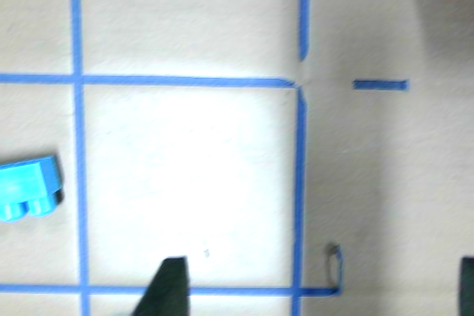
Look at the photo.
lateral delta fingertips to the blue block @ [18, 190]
The sideways correction needed to align the end effector with the blue block @ [18, 190] is 29.7cm to the left.
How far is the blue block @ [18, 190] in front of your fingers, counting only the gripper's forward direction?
The forward offset of the blue block @ [18, 190] from the gripper's fingertips along the approach axis is 29.1cm.
